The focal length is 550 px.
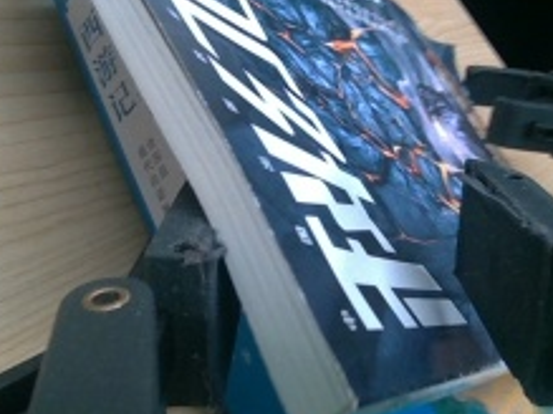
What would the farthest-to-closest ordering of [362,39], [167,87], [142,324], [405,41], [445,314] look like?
[405,41] → [362,39] → [445,314] → [167,87] → [142,324]

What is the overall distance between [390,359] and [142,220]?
0.113 m

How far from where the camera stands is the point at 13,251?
15.1 cm

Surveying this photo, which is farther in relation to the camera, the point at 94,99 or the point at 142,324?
the point at 94,99

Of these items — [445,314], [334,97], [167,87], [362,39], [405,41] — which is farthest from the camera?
[405,41]

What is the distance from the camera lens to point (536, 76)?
315 millimetres

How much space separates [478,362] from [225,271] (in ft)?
0.199

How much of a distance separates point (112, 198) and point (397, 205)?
91 millimetres

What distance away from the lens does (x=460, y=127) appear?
0.244 m

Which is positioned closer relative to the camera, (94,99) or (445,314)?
(445,314)

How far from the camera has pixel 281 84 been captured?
13.5 centimetres

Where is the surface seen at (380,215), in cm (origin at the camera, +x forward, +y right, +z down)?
(12.6, 2.4, 0.2)

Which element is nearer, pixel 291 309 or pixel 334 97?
pixel 291 309

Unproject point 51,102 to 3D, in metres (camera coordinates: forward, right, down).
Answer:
(0.181, -0.074, -0.035)

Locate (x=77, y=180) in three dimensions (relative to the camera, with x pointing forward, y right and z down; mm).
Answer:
(173, -62, -9)

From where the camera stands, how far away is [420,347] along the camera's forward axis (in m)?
0.094

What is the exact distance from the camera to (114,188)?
7.10 inches

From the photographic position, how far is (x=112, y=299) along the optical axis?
0.231ft

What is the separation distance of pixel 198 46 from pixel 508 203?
63mm

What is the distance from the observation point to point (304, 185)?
98 mm

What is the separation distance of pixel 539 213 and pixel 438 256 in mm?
63

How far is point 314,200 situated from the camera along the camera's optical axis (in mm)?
97
